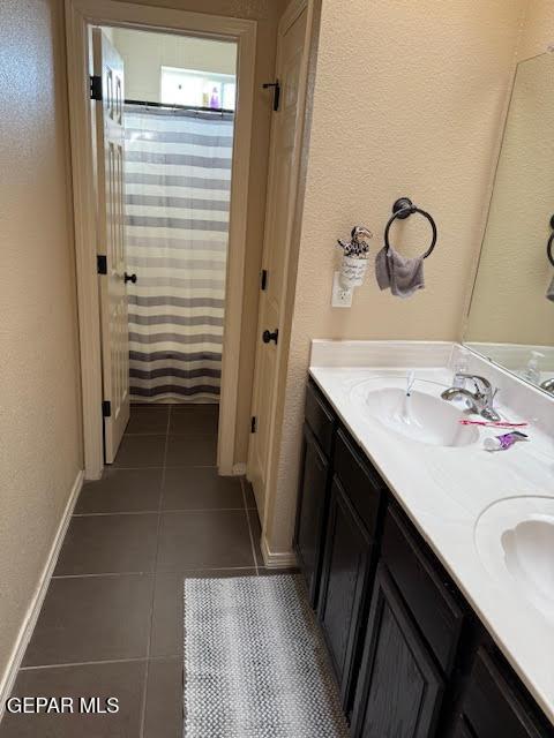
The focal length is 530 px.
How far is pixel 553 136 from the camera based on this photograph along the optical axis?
1600mm

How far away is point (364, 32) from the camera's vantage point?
1.62m

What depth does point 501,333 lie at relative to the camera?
181 cm

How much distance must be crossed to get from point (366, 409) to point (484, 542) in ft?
2.13

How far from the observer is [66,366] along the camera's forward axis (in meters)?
2.36

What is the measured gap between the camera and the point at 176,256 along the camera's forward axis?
3395mm

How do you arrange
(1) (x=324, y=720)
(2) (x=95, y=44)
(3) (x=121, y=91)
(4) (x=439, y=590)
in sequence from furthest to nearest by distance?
(3) (x=121, y=91)
(2) (x=95, y=44)
(1) (x=324, y=720)
(4) (x=439, y=590)

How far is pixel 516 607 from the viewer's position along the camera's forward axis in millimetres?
850

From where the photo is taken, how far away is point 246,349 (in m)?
2.71

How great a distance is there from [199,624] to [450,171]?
1822 mm

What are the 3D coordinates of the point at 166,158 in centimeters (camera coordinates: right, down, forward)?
(-67, -127, 321)

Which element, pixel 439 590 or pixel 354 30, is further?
pixel 354 30

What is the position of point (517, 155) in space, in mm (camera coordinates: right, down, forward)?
(786, -699, 1731)

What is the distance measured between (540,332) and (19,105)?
5.76 ft

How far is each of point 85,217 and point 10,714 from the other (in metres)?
1.89

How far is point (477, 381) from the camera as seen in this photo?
1750mm

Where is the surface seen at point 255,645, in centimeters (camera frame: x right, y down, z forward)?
(-7, 96, 184)

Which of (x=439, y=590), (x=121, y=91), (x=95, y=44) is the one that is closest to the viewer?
(x=439, y=590)

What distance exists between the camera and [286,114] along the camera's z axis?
2.09 meters

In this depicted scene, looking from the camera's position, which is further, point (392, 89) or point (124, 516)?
point (124, 516)

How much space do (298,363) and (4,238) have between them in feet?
3.33

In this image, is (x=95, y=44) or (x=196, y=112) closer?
(x=95, y=44)

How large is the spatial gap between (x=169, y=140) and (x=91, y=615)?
2.59 m
